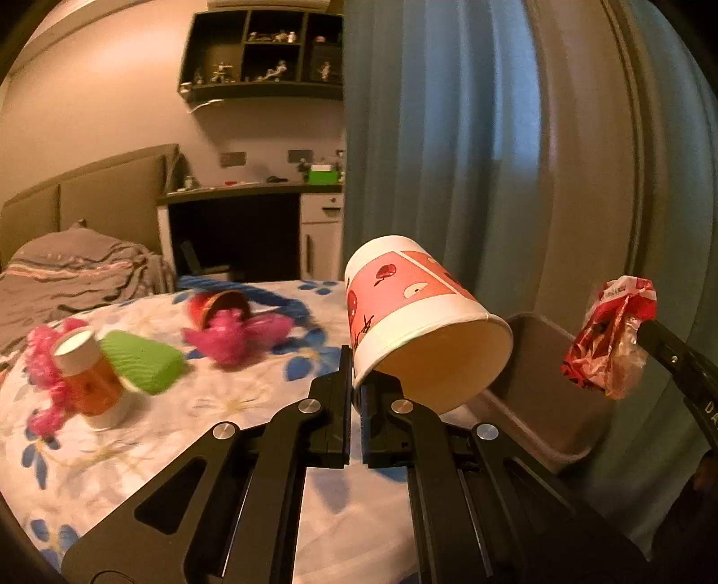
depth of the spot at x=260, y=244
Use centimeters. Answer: 148.1 cm
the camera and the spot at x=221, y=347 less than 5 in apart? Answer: no
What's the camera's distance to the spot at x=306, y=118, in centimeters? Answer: 158.1 cm
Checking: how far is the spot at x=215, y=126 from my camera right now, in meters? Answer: 1.366 m
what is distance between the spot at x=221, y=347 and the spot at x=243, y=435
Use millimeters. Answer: 201 mm
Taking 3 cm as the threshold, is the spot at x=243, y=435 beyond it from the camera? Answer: yes
